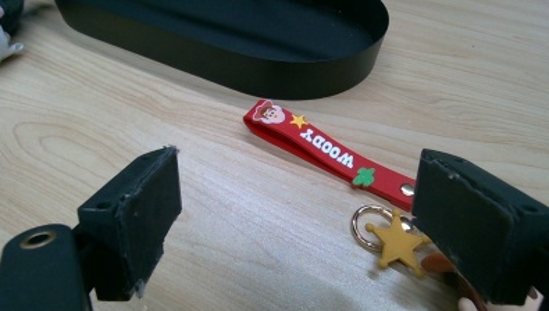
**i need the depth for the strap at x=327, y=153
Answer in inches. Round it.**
6 in.

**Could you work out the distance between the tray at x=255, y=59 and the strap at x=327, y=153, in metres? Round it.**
0.07 m.

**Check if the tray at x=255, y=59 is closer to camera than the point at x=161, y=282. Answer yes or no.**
No.

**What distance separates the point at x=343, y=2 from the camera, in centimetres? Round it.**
27 cm.

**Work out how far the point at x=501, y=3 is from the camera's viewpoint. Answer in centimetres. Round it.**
33 cm.

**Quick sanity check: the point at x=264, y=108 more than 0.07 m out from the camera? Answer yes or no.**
Yes.

